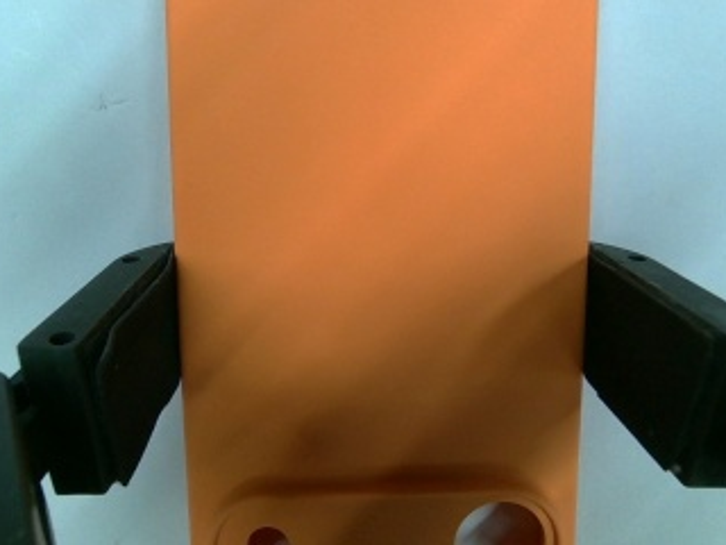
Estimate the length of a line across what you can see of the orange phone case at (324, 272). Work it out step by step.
True size ≈ 6.9 cm
Edge pixels: (180, 272), (584, 272)
Size in pixels = 584 - 180 = 404 px
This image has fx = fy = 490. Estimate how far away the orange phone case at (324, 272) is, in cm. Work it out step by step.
Depth = focal length × true size / size in pixels = 490 × 6.9 / 404 = 8.4 cm
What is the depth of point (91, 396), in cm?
6.2
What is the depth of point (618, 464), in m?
0.11
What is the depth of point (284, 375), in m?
0.09
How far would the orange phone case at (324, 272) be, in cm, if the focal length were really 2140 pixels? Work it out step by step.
Depth = focal length × true size / size in pixels = 2140 × 6.9 / 404 = 36.5 cm
